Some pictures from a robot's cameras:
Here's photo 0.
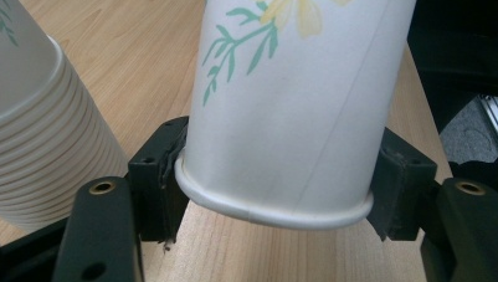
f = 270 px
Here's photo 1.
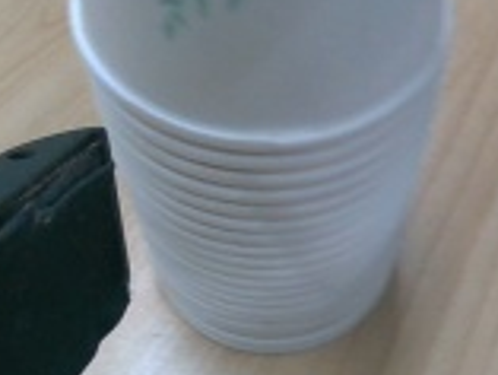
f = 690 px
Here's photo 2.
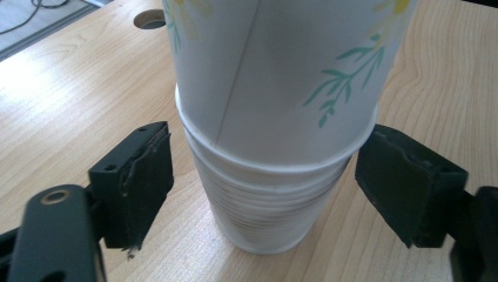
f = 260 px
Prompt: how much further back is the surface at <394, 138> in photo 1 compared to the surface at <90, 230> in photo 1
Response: 5.1 cm

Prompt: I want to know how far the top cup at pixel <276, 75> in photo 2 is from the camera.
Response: 5.4 cm

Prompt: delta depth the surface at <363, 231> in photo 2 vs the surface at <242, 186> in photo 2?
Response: 9.1 cm

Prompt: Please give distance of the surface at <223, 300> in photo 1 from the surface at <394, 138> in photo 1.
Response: 6.5 cm

